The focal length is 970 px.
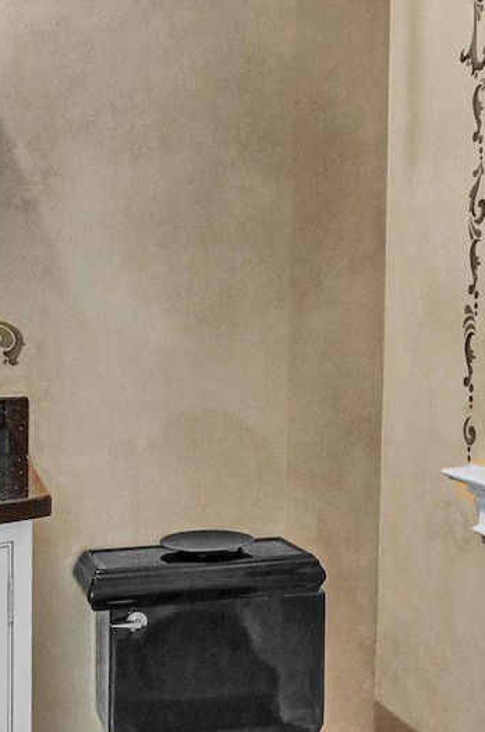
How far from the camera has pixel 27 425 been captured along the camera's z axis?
6.28 ft

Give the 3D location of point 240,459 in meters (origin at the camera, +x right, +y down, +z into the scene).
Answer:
(-0.01, 0.20, 2.09)

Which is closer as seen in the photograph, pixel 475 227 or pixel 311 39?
pixel 475 227

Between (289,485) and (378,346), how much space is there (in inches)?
14.4

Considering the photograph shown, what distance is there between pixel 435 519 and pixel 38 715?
89 cm

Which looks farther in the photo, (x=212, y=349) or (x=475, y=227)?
(x=212, y=349)

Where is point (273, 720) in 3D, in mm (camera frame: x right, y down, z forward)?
(54, 622, 1725)

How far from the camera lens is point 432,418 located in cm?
182

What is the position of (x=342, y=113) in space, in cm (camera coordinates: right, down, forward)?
(21, -53, 202)

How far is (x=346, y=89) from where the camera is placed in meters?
2.01

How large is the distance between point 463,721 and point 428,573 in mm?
262

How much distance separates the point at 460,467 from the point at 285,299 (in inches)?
23.5

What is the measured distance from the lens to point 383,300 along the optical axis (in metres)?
2.01

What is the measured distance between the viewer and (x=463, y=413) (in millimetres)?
1708

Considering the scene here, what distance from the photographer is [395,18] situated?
1976 millimetres

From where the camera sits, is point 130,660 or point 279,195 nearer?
point 130,660

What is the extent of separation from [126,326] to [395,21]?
2.74 feet

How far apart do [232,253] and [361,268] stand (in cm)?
28

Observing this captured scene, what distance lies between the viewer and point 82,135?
6.36ft

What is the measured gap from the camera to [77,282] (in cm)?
195

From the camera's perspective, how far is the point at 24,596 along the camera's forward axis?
1421 millimetres
